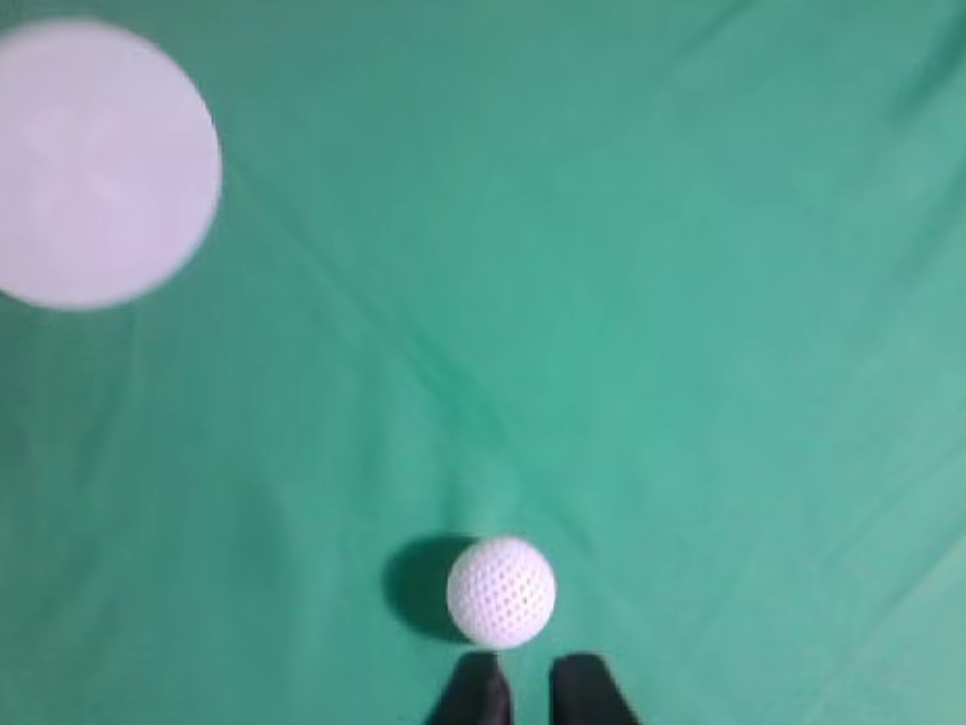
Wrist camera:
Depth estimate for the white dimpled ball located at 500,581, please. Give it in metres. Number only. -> 0.37
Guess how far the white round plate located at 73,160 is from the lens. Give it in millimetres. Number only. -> 438
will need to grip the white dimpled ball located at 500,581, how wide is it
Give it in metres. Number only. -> 0.04
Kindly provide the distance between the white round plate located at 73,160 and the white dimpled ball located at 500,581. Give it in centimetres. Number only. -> 26
